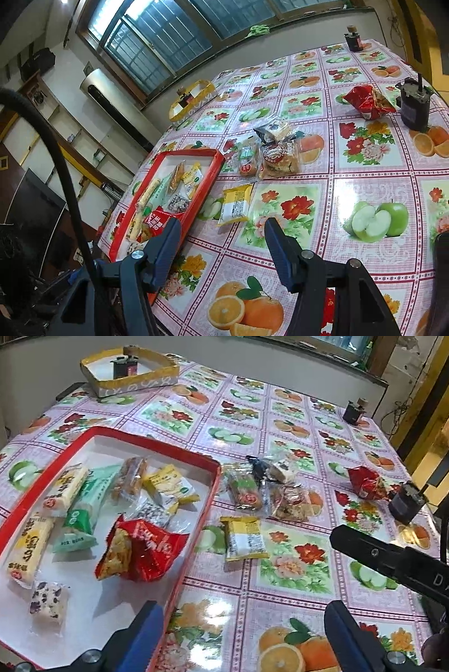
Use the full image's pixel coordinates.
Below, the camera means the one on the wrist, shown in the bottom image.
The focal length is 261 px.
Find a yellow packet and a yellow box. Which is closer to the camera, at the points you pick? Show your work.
Yellow packet: at (244, 538), depth ≈ 28.5 cm
Yellow box: at (139, 384), depth ≈ 41.9 cm
Depths: 28.5 < 41.9
Closer: yellow packet
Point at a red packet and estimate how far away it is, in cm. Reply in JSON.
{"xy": [141, 551], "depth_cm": 19.4}
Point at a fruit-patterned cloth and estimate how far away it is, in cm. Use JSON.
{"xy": [288, 580], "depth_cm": 27.9}
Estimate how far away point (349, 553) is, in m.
0.159
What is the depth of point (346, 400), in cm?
127.6
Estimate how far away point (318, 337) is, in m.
1.166
